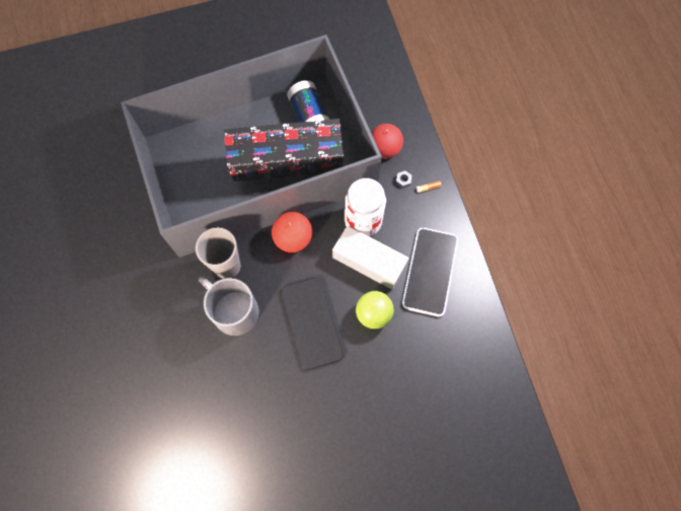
How far does the box seen at column 284, row 150 lie from the point of view of this shot? Round it. Answer in a sentence. Relative to the camera, the box seen at column 284, row 150 sits at a depth of 1.00m.
How far is point column 414, row 281 away from the mug seen at column 230, row 305? Round it. Answer in a sentence. The segment joining point column 414, row 281 and the mug seen at column 230, row 305 has a length of 0.32m.
From where this photo was taken, how far away is point column 414, row 281? Round it. Answer in a sentence. The z-distance from the camera to point column 414, row 281 is 1.05m.
